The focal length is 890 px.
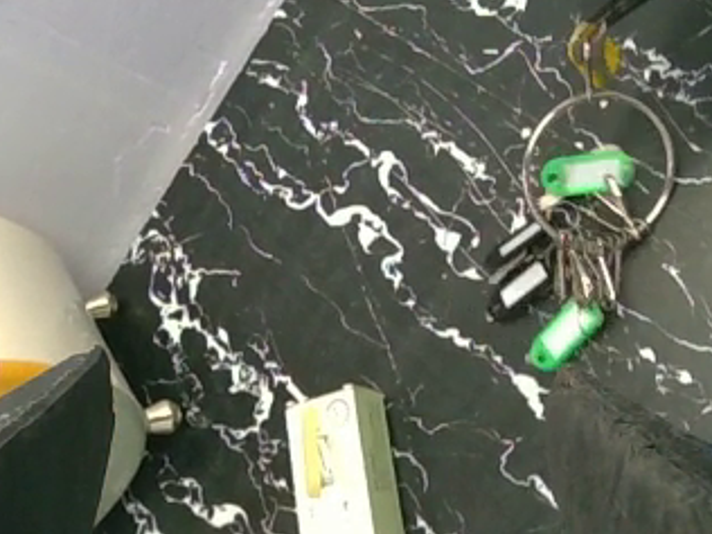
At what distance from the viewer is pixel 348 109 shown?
2.041ft

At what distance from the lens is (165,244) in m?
0.704

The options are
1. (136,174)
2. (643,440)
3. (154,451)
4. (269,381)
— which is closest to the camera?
(643,440)

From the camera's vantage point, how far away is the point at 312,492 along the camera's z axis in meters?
0.523

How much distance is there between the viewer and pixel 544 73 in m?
0.535

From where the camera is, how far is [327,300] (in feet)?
1.950

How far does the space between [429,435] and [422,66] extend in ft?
0.796

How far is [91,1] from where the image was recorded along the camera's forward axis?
614 mm

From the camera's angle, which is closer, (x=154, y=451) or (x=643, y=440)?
(x=643, y=440)

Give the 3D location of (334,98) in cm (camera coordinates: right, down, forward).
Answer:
(-1.6, -12.1, 63.2)

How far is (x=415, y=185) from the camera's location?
1.880 feet

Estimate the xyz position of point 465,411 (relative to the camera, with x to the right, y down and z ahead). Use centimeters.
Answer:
(6.3, 8.4, 51.6)

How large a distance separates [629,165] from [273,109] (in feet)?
0.941

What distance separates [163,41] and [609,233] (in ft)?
1.205

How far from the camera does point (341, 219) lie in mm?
603

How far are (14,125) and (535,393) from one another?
1.349ft

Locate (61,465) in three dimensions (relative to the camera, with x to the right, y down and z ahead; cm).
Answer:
(-4.1, 2.8, 12.2)

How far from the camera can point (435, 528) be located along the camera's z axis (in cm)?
51.0

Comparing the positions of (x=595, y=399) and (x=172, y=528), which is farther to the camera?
(x=172, y=528)

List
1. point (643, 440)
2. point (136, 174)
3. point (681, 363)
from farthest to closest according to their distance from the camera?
1. point (136, 174)
2. point (681, 363)
3. point (643, 440)

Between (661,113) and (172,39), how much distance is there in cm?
36.6

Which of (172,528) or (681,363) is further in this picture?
(172,528)

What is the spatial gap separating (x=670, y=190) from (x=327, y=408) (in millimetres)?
229
